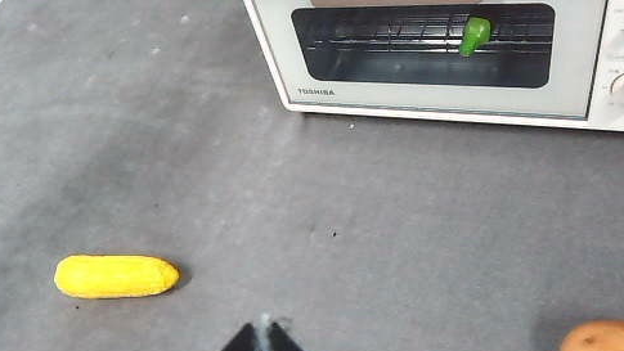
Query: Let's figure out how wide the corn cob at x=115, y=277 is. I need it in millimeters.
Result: 42 mm
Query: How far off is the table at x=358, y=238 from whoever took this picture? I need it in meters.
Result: 0.548 m
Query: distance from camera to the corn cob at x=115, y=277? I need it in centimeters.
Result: 56.3 cm
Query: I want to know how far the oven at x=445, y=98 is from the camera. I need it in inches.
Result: 21.6 in
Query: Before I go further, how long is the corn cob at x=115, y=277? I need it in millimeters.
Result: 134 mm
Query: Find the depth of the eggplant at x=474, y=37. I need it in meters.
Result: 0.482 m
